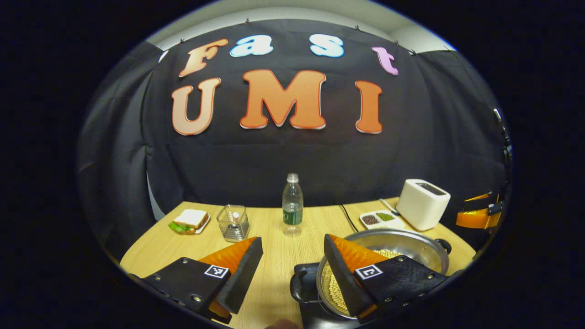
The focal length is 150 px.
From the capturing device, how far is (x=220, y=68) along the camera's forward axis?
1.472 ft

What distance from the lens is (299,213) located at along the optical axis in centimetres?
39.5

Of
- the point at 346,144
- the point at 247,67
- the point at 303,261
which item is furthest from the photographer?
the point at 346,144

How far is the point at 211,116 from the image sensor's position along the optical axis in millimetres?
535

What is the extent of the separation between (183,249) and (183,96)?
27.29 inches

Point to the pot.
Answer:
(411, 249)

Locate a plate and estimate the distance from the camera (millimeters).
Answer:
(201, 228), 385 millimeters

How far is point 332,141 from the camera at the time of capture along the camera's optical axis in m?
0.656

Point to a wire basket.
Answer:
(233, 223)

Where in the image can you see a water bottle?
(292,205)

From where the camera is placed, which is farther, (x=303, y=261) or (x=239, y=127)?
(x=239, y=127)

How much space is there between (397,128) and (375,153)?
0.714ft

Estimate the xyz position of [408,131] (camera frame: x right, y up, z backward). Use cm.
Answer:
(64.9, 22.5, -60.5)

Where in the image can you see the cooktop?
[303,269]

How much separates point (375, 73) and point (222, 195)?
109.6cm

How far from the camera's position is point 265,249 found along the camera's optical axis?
341 mm

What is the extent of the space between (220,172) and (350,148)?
0.644 meters

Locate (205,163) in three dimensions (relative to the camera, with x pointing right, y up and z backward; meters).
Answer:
(-0.426, 0.017, -0.628)

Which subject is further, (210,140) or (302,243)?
(210,140)

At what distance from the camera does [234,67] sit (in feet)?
1.489

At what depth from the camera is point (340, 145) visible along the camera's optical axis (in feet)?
2.138

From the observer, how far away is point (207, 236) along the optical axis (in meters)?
0.369
